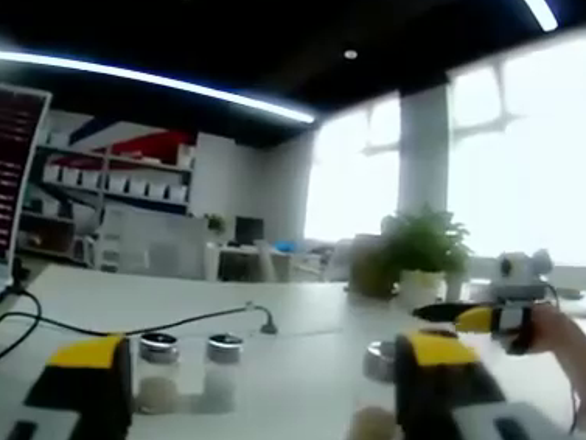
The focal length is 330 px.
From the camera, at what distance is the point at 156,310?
2.314 ft

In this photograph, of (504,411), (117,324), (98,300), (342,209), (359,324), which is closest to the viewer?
(504,411)

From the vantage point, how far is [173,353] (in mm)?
314

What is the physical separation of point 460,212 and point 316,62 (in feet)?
7.040

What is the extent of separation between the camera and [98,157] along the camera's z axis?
4.311m

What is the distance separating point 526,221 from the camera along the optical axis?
6.725 feet

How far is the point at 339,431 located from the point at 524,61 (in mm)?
3024

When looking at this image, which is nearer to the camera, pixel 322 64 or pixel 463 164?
pixel 463 164

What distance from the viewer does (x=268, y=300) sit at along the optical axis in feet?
3.311

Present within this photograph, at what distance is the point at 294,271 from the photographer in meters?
3.191

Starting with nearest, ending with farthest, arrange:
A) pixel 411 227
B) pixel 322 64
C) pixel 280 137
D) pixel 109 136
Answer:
1. pixel 411 227
2. pixel 322 64
3. pixel 109 136
4. pixel 280 137

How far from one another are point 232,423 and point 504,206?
2645mm

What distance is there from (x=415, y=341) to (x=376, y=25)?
3.027 metres

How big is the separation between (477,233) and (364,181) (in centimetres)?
163.5

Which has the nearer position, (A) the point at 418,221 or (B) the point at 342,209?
(A) the point at 418,221

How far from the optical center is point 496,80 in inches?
90.01

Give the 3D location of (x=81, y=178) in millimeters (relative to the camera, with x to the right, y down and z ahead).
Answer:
(-3174, -590, 4122)

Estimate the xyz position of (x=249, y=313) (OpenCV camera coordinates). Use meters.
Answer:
(-0.111, 0.246, 0.826)

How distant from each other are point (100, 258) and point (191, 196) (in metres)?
2.877

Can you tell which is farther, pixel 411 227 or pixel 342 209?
pixel 342 209

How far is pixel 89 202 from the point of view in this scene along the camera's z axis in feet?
13.733

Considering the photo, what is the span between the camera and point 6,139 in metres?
0.276

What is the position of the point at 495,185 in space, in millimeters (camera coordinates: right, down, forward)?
(1698, -251, 2329)
